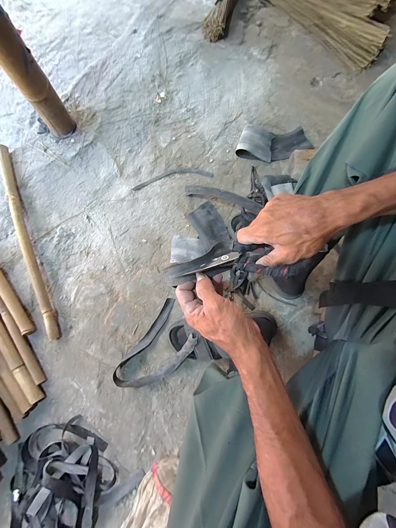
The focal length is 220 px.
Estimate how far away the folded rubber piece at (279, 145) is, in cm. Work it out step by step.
Edge pixels: (237, 144), (313, 147)
Actual size ≈ 24.9 cm
Apparent size = √((313 − 237)² + (147 − 144)²) = 76 px
Distance = focal length × actual size / apparent size = 220 × 24.9 / 76 = 72.1 cm
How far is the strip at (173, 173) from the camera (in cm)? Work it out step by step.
Edge pixels: (132, 188), (213, 174)
Actual size ≈ 27.4 cm
Apparent size = √((213 − 132)² + (188 − 174)²) = 82 px
Distance = focal length × actual size / apparent size = 220 × 27.4 / 82 = 73.5 cm
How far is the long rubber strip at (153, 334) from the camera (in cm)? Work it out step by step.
Edge pixels: (174, 299), (114, 382)
Actual size ≈ 28.2 cm
Apparent size = √((174 − 114)² + (382 − 299)²) = 102 px
Distance = focal length × actual size / apparent size = 220 × 28.2 / 102 = 60.8 cm
